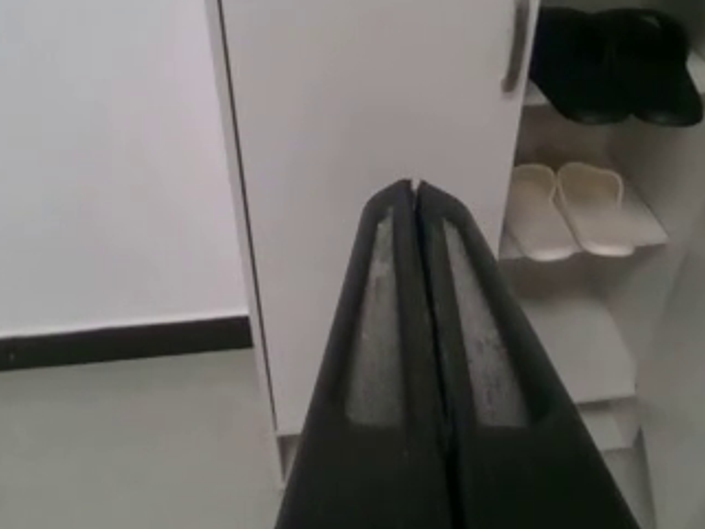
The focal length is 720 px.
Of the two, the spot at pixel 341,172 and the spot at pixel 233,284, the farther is the spot at pixel 233,284.
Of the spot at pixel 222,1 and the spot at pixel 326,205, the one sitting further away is the spot at pixel 326,205.
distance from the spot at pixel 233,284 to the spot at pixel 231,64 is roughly 0.574 metres
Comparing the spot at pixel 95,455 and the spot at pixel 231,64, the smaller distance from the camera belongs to the spot at pixel 231,64.
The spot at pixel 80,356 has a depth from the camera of 1.115 metres.
